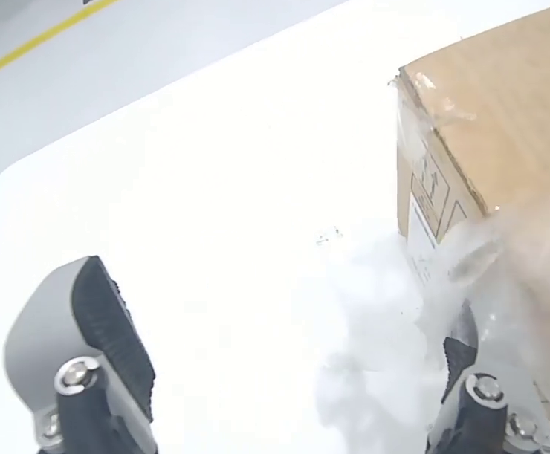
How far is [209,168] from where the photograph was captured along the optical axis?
386 mm

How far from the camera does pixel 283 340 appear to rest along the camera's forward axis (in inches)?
11.19

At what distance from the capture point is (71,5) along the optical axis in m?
1.93

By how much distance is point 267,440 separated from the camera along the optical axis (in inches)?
9.97

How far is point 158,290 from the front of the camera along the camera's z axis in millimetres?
339

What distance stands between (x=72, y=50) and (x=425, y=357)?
204.6 cm

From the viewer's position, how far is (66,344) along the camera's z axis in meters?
0.08

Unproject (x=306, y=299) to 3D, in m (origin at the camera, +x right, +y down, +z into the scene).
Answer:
(0.027, 0.060, 0.294)

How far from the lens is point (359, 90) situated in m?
0.37

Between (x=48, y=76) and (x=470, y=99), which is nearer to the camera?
(x=470, y=99)

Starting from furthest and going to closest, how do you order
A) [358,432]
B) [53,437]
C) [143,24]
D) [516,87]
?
[143,24] → [358,432] → [516,87] → [53,437]

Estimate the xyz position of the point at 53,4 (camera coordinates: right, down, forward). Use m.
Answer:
(-1.185, -1.191, 1.992)

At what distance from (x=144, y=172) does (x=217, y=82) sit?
0.14 meters

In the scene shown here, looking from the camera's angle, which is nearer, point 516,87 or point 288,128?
point 516,87

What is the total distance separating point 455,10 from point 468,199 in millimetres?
357

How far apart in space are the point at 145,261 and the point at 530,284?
1.083ft

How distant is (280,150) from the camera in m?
0.37

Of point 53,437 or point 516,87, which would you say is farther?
point 516,87

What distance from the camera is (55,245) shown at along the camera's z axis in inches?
15.84

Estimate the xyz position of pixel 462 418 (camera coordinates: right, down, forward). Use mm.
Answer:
(42, 42, 72)

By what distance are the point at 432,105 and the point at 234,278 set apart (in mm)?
225

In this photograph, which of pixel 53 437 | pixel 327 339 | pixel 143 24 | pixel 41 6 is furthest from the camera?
pixel 41 6

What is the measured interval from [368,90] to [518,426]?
350 millimetres
